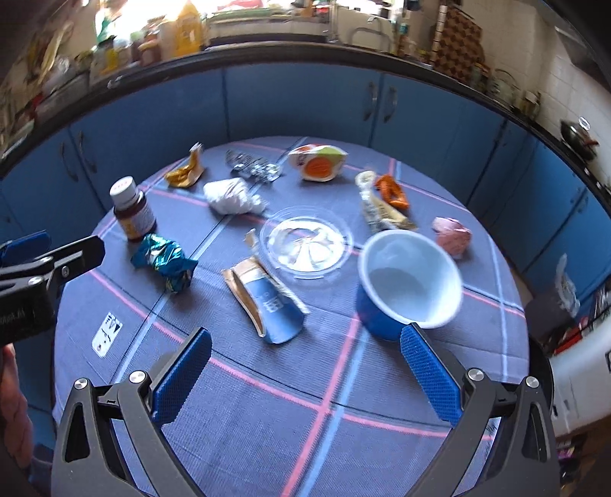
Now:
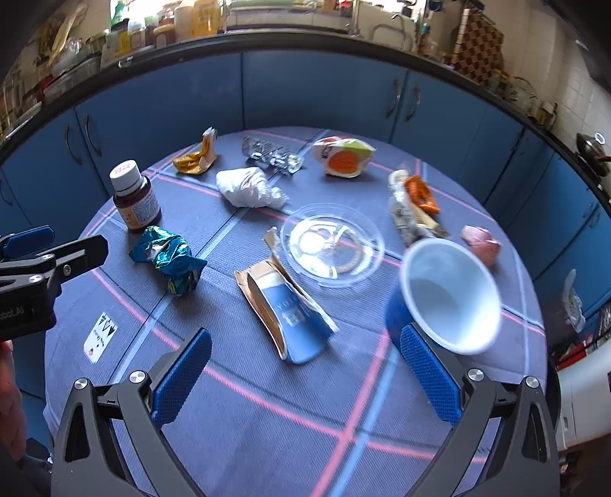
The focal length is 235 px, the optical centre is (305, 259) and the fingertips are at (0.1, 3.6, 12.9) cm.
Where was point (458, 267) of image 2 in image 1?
[420, 254]
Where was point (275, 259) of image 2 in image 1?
[256, 257]
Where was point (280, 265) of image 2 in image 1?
[261, 262]
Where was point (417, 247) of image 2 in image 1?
[376, 238]
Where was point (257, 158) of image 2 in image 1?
[239, 169]
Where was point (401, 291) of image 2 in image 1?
[359, 275]
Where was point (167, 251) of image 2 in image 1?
[163, 255]
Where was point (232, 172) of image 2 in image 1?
[218, 183]
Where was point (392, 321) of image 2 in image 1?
[359, 304]
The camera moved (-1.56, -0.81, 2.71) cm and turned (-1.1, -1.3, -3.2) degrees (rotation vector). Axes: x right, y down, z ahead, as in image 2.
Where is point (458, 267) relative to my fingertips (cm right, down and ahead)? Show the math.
Same point in image 1: (420, 254)
Lens distortion: too large to triangulate
Depth ≈ 15.5 cm
Right of the camera ≈ 12.0 cm
Down from the camera ≈ 0.6 cm
Offset = (right, down, depth) - fingertips = (12.0, 0.6, 15.5) - (0.1, 3.6, 12.9) = (11.9, -3.0, 2.6) cm
Would closing now pinch that exact spot? no
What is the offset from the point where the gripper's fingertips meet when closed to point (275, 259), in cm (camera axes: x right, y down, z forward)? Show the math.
Same point in image 1: (256, 257)
Lens distortion: too large to triangulate
Depth ≈ 16.0 cm
Right of the camera = (x - centre x) * depth / focal length = (275 - 305) * 16.0 / 235 = -2.0 cm
Down from the camera = (y - centre y) * depth / focal length = (259 - 259) * 16.0 / 235 = 0.0 cm
Offset = (right, down, depth) - fingertips = (-2.0, 0.0, 16.0) - (0.1, 3.6, 12.9) = (-2.1, -3.6, 3.1) cm
Would closing now pinch that exact spot? no
